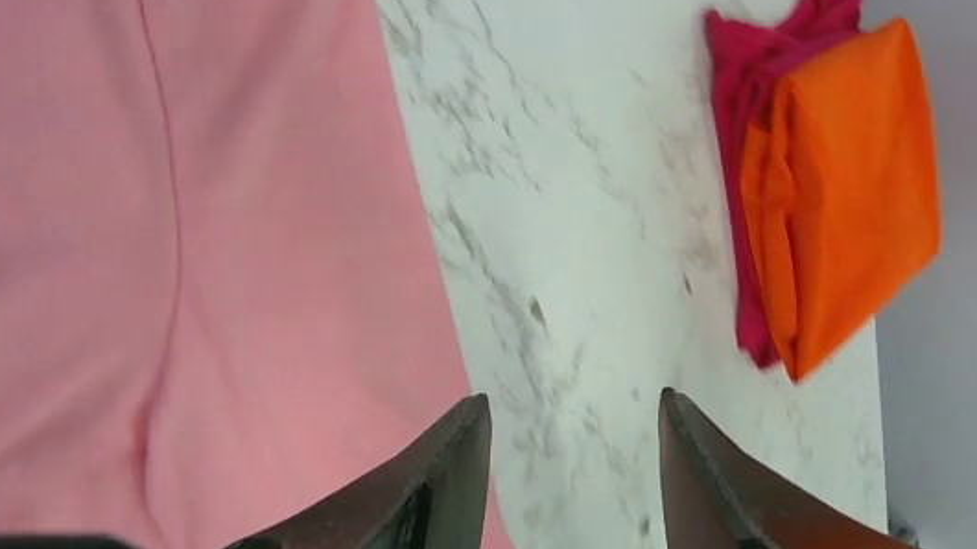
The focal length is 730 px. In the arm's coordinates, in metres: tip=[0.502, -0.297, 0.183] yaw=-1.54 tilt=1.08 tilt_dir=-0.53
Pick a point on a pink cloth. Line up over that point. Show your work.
Pink cloth: at (218, 323)
Where the gripper would land: (259, 357)
Error right in the picture ≈ -0.015 m
Error up in the picture ≈ 0.013 m
Picture right, in the arm's axes = (cos(yaw), sin(yaw)) = (cos(-1.54), sin(-1.54)) = (0.031, -1.000)
Picture up, in the arm's axes = (-sin(yaw), cos(yaw)) = (1.000, 0.031)
Move = error right × picture right + error up × picture up = -0.015 × (0.031, -1.000) + 0.013 × (1.000, 0.031) = (0.013, 0.015) m
Target = tip + move = (0.502, -0.297) + (0.013, 0.015) = (0.515, -0.282) m
Distance to move = √(0.013² + 0.015²) = 0.01985 m
Lined up to begin with (within 0.02 m)? 0.01985 < 0.02, so yes
